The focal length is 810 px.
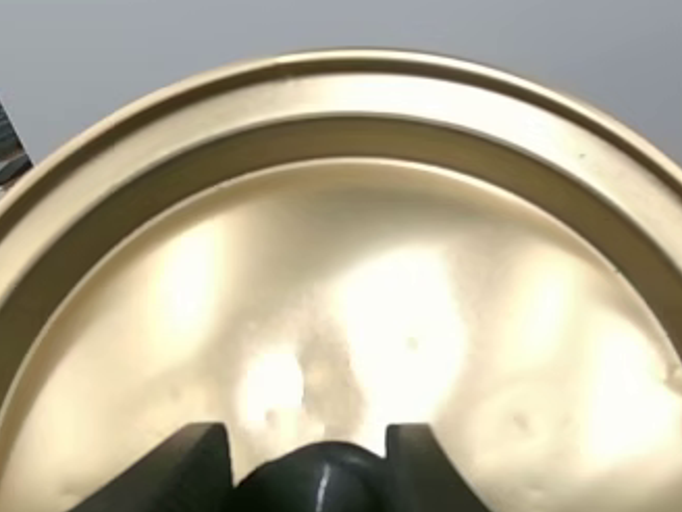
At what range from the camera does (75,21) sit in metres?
0.585

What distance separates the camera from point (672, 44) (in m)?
0.478

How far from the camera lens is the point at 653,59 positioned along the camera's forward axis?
486 mm

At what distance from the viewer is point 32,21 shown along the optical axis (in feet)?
1.955

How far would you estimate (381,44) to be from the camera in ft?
1.733

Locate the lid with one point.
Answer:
(402, 296)

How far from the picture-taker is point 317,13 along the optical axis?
53.3cm

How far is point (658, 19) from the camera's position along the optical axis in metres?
0.473

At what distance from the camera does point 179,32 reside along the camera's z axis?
0.568 metres
